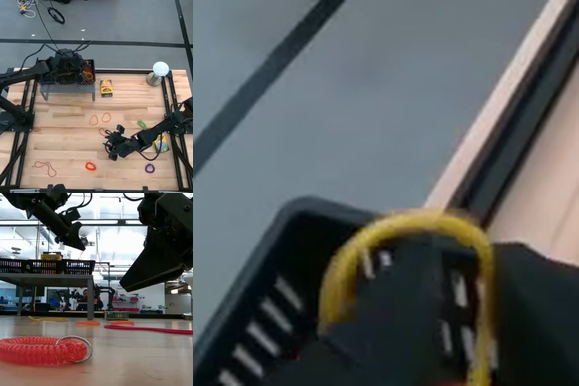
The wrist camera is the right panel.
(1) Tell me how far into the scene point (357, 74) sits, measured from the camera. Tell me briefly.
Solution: The distance between the lens and point (357, 74) is 69.0 in.
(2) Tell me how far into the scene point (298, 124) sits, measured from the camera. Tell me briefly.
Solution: The distance between the lens and point (298, 124) is 67.1 in.
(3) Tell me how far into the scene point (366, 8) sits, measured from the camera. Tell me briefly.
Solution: The distance between the lens and point (366, 8) is 74.5 in.
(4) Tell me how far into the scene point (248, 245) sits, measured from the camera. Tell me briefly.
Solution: The distance between the lens and point (248, 245) is 60.8 in.
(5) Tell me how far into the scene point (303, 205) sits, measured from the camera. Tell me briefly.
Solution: The distance between the lens and point (303, 205) is 8.1 in.
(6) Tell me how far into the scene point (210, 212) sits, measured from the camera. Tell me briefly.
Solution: The distance between the lens and point (210, 212) is 63.8 in.
